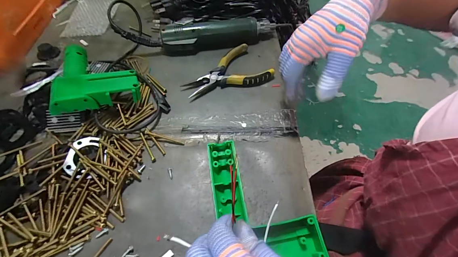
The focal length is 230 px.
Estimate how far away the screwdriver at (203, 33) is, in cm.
44.2
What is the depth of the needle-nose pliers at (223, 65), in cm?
39.4
